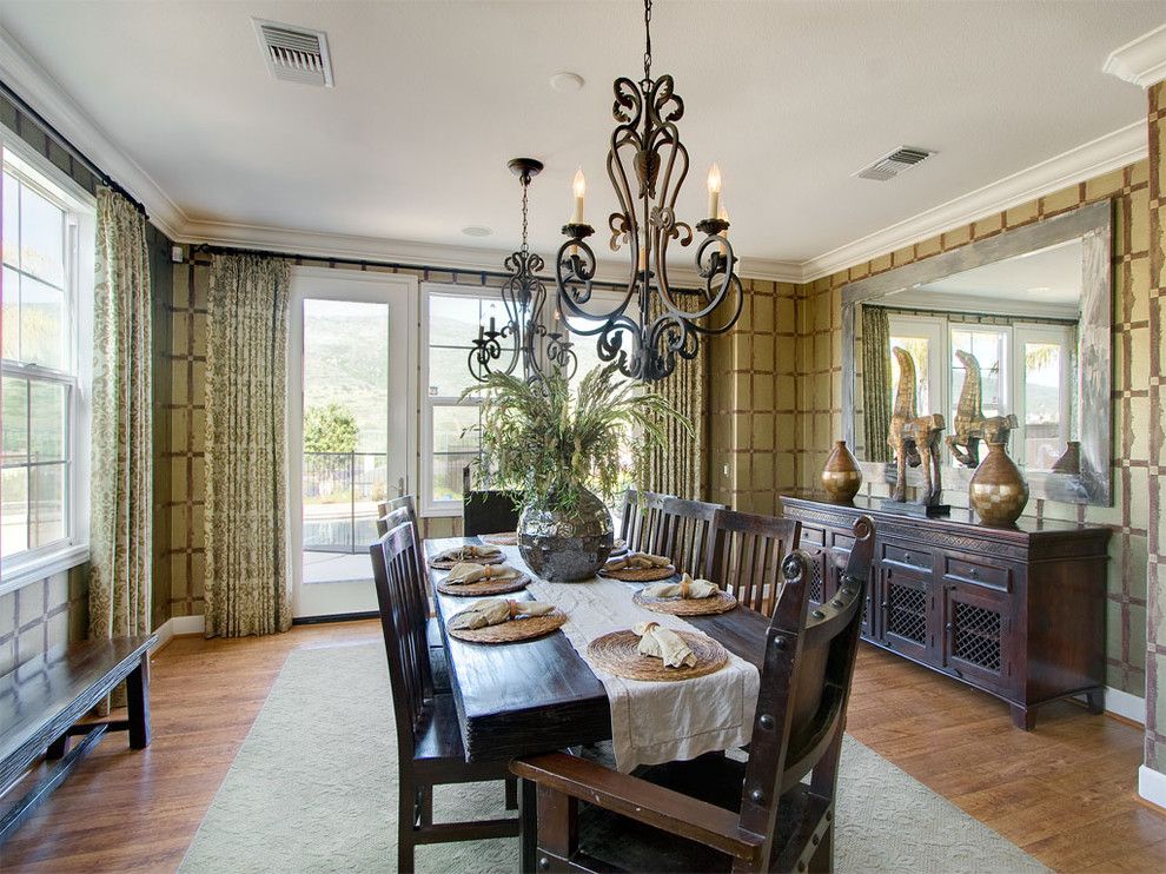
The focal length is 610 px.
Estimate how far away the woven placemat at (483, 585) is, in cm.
214.8
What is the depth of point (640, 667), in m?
1.472
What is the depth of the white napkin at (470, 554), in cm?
265.5
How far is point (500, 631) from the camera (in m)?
1.672
